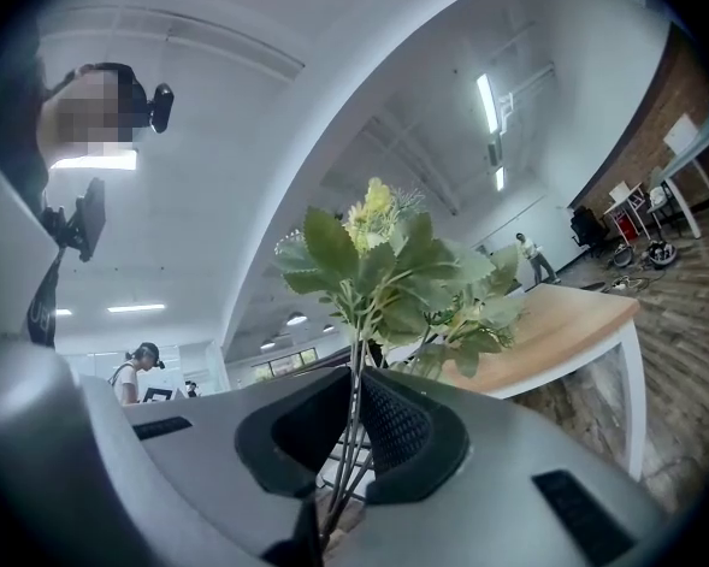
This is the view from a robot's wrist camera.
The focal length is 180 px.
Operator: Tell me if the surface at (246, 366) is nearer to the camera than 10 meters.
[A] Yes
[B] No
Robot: [A] Yes
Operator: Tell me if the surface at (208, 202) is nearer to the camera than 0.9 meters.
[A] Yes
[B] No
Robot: [B] No
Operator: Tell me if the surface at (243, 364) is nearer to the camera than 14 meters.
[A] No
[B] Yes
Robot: [B] Yes
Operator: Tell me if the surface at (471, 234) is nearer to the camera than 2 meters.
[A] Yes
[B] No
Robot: [B] No
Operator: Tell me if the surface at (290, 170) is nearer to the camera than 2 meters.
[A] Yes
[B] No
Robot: [A] Yes
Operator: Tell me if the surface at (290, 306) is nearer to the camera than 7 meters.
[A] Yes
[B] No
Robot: [A] Yes
